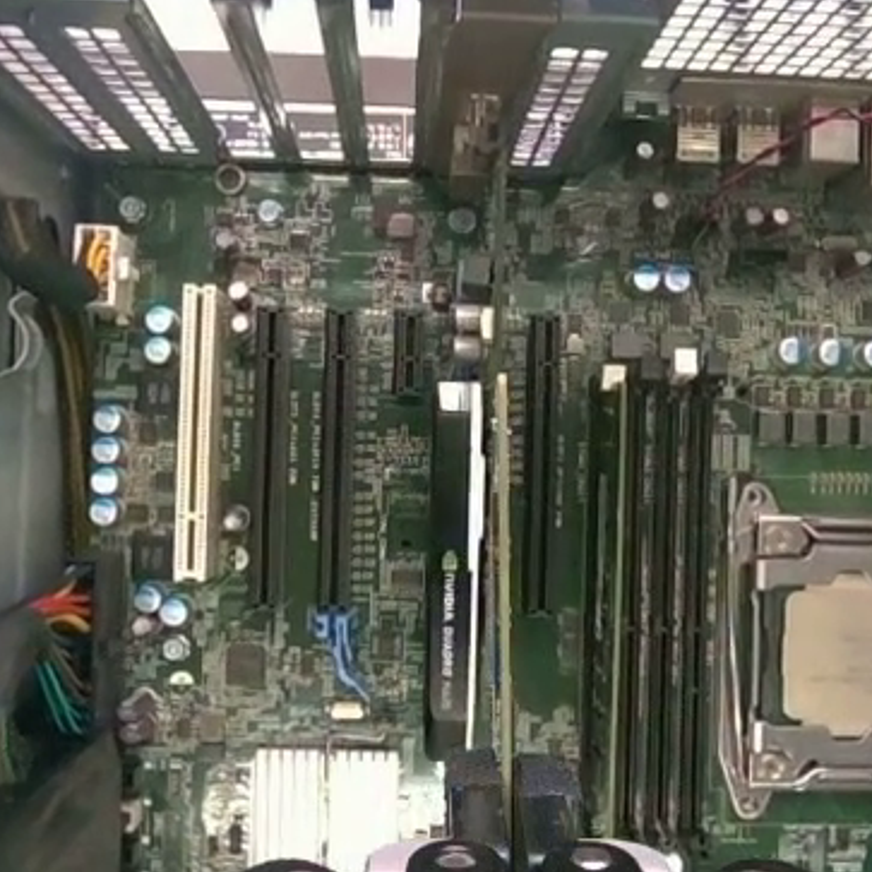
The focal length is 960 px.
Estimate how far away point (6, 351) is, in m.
0.24
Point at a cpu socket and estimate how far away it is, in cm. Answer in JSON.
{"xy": [844, 690], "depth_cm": 28.5}
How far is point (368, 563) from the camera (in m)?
0.29
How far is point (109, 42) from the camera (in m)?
0.20
